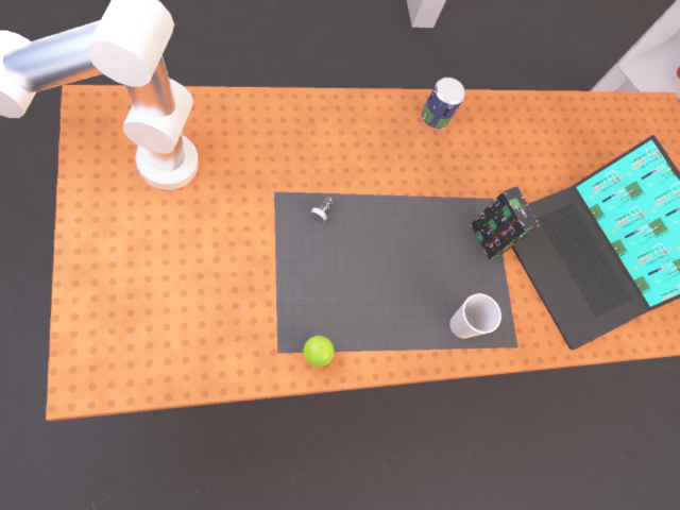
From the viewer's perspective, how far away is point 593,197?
1376 millimetres

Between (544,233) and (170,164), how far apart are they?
86.1cm

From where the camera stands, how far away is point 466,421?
1853mm

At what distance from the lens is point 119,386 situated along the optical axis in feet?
3.505

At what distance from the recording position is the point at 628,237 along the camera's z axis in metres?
1.334

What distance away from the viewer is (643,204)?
4.282 ft

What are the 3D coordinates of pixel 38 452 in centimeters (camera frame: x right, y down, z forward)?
(-84.5, 55.3, 159.8)

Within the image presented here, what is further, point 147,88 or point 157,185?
point 157,185

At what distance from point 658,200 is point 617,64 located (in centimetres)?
103.3

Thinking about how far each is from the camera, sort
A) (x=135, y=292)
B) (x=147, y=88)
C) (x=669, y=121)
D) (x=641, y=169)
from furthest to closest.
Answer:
1. (x=669, y=121)
2. (x=641, y=169)
3. (x=135, y=292)
4. (x=147, y=88)

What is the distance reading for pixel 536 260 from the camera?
1.316 meters

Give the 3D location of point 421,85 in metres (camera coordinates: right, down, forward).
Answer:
(0.328, -0.684, 2.302)

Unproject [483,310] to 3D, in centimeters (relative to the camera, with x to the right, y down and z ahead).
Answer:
(30.2, 11.7, 119.6)

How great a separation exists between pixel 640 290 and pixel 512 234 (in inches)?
15.28

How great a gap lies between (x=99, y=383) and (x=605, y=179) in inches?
46.97

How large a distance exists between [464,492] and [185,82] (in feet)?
5.610

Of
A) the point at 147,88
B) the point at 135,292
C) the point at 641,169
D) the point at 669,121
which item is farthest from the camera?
the point at 669,121

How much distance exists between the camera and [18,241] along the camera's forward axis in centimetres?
179.1

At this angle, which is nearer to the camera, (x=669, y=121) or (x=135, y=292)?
(x=135, y=292)

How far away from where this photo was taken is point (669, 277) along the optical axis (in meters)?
1.286

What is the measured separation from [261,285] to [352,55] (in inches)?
55.76

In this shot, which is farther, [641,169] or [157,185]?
[641,169]

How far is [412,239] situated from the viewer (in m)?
1.290
